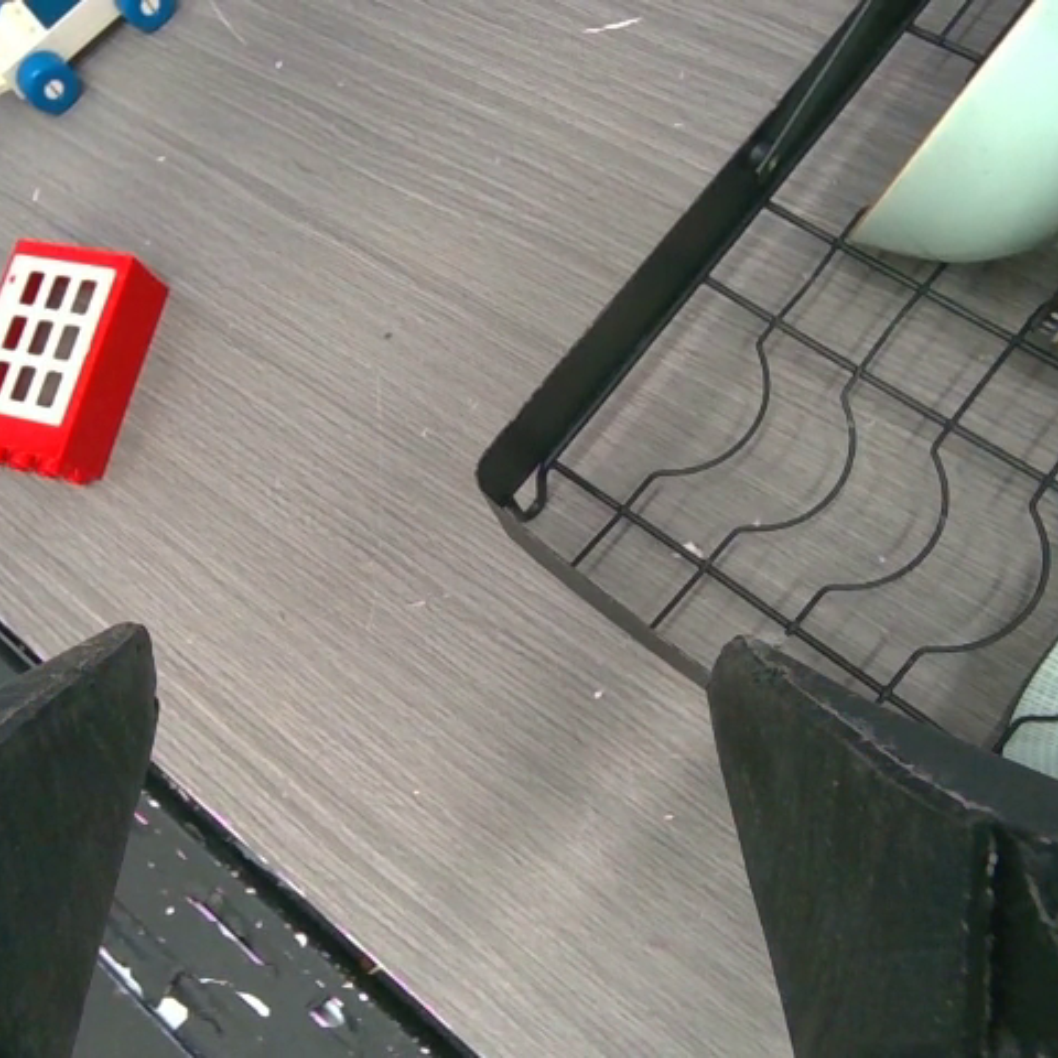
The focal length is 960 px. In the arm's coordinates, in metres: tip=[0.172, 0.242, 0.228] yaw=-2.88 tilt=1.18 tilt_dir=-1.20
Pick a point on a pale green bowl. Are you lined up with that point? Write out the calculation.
Pale green bowl: at (1054, 131)
Going straight down, the gripper lands at: (583, 756)
Gap right in the image ≈ 0.149 m
Gap up in the image ≈ 0.159 m
Image right, in the arm's axes = (cos(yaw), sin(yaw)) = (cos(-2.88), sin(-2.88)) = (-0.966, -0.259)
Image up, in the arm's axes = (-sin(yaw), cos(yaw)) = (0.259, -0.966)
Move = gap right × image right + gap up × image up = 0.149 × (-0.966, -0.259) + 0.159 × (0.259, -0.966) = (-0.103, -0.192) m
Goal = tip + move = (0.172, 0.242) + (-0.103, -0.192) = (0.069, 0.050) m
Distance to move = √((-0.103)² + (-0.192)²) = 0.218 m
Lined up (within 0.02 m)? 0.218 ≥ 0.02, so no
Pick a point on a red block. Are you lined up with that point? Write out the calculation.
Red block: at (60, 351)
Going straight down, the gripper lands at: (583, 756)
Gap right in the image ≈ -0.212 m
Gap up in the image ≈ 0.171 m
Image right, in the arm's axes = (cos(yaw), sin(yaw)) = (cos(-2.88), sin(-2.88)) = (-0.966, -0.259)
Image up, in the arm's axes = (-sin(yaw), cos(yaw)) = (0.259, -0.966)
Move = gap right × image right + gap up × image up = -0.212 × (-0.966, -0.259) + 0.171 × (0.259, -0.966) = (0.249, -0.110) m
Goal = tip + move = (0.172, 0.242) + (0.249, -0.110) = (0.421, 0.132) m
Distance to move = √(0.249² + (-0.110)²) = 0.272 m
Lined up (within 0.02 m)? 0.272 ≥ 0.02, so no
